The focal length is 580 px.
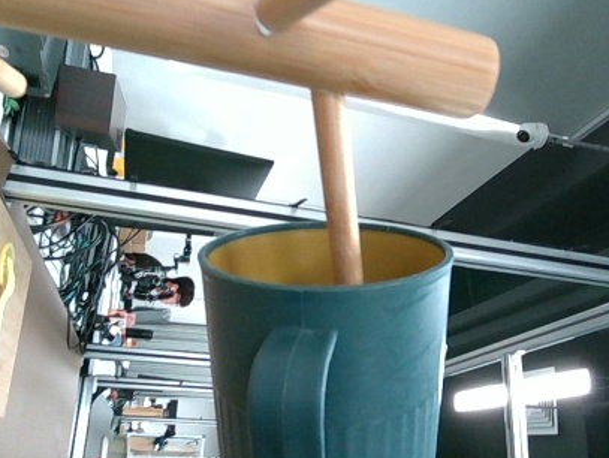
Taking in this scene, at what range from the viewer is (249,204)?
80.9 cm

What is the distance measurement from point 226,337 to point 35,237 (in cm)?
94.7

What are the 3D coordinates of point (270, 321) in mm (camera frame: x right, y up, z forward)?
(-8, -23, 142)

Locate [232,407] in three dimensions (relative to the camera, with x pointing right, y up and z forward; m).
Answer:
(-0.020, -0.049, 0.156)

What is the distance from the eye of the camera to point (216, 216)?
0.79 metres

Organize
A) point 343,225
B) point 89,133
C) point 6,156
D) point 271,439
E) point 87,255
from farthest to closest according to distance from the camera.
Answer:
point 87,255 > point 89,133 > point 6,156 > point 343,225 > point 271,439

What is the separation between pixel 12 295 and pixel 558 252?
0.83 m

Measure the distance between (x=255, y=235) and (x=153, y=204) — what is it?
60.2cm

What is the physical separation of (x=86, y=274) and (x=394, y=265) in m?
1.42

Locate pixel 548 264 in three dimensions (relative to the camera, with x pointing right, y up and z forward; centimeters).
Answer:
(39.7, -5.7, 92.6)

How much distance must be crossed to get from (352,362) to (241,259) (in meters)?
0.07

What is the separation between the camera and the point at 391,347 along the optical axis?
14.1 cm

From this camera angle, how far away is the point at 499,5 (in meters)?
2.73

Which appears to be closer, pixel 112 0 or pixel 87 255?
pixel 112 0

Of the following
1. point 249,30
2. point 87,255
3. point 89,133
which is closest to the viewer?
point 249,30

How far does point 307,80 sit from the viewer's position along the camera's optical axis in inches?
6.15

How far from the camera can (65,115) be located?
0.83 metres

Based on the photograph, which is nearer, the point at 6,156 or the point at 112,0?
the point at 112,0

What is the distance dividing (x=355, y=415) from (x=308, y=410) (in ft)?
0.08

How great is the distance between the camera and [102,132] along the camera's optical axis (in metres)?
0.85

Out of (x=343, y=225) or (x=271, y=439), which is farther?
(x=343, y=225)

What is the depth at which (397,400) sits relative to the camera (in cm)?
14.5

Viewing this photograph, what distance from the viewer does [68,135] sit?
0.88 metres
